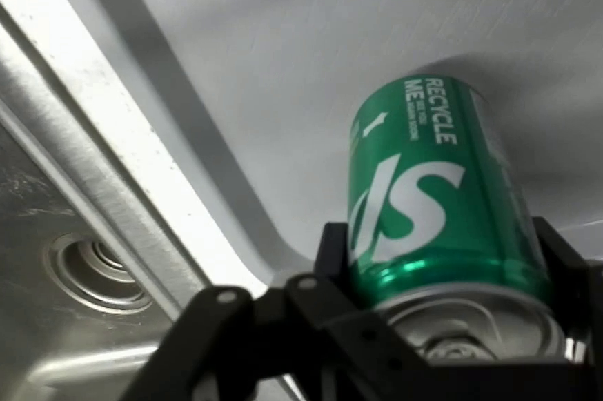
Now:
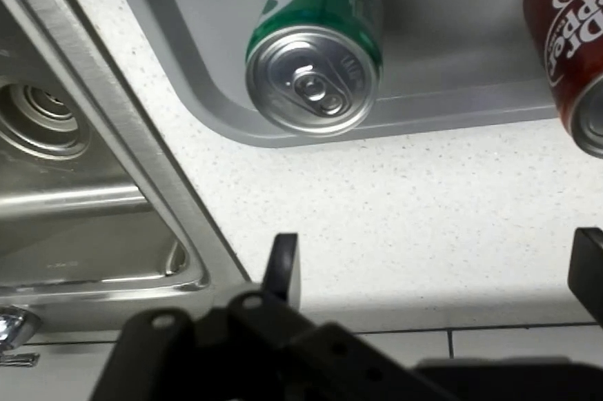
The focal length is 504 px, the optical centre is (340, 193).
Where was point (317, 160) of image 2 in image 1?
hidden
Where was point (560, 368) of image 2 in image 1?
on the gripper
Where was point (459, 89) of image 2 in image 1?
[602, 221]
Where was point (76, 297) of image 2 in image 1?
out of view
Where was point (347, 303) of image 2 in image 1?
out of view
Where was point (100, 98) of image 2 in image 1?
[155, 266]
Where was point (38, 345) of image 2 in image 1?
out of view
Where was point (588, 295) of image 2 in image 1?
on the gripper
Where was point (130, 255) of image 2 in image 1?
out of view
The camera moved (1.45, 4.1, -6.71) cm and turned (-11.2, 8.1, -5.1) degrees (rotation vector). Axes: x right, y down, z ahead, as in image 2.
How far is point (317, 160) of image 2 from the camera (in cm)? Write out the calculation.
In image 1: hidden, so can't triangulate
Estimated depth ≈ 38.3 cm
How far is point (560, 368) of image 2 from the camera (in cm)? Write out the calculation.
In image 1: it moves with the camera, so can't triangulate
Estimated depth ≈ 9.2 cm
